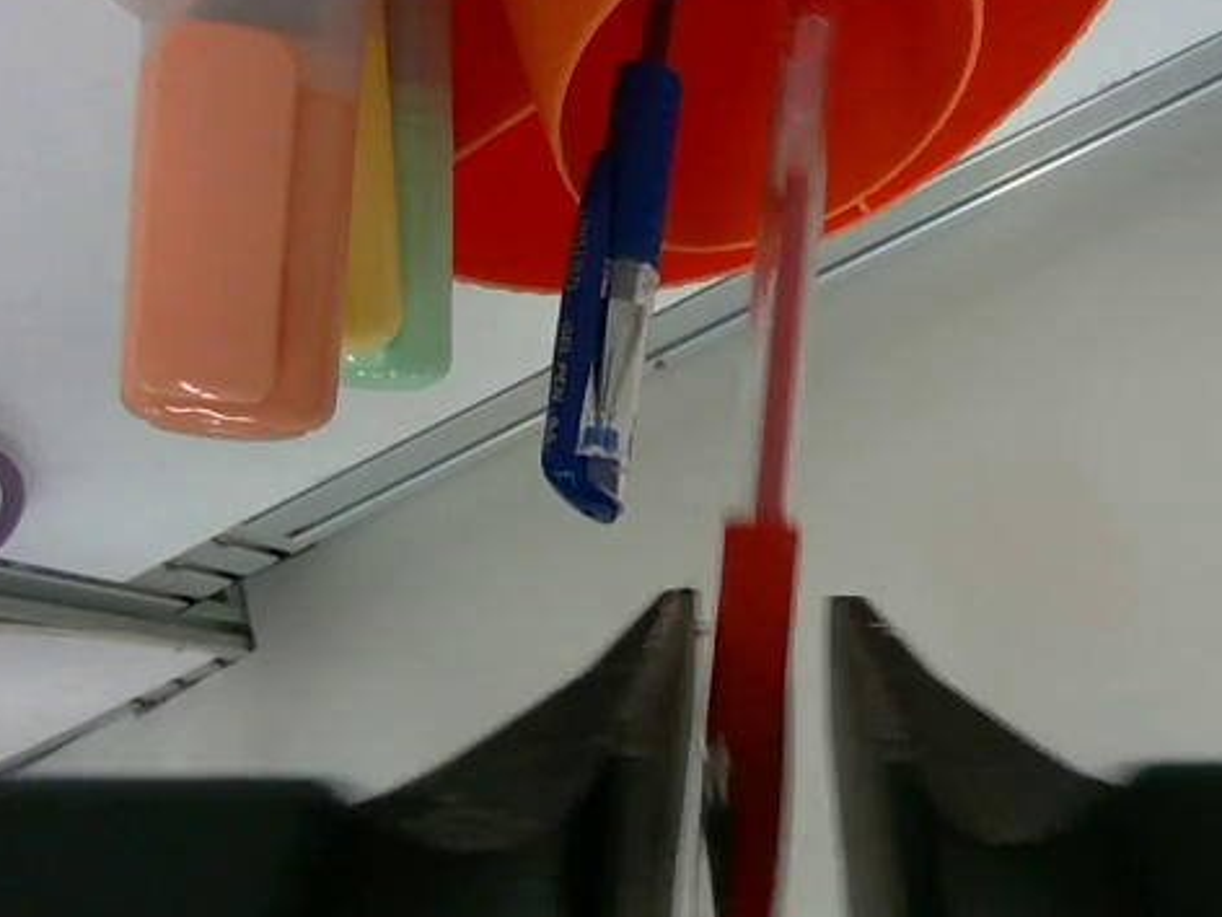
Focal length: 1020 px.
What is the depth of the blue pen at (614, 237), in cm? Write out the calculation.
Real size ~ 1.2 cm
Endpoints: (576, 232), (661, 245)
Apparent size = sqrt((661 - 576)**2 + (245 - 232)**2) = 86 px
Distance from the camera = focal length * real size / apparent size = 1020 * 1.2 / 86 = 14.2 cm
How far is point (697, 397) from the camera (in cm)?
50.9
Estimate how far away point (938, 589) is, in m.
0.46
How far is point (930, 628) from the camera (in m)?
0.45
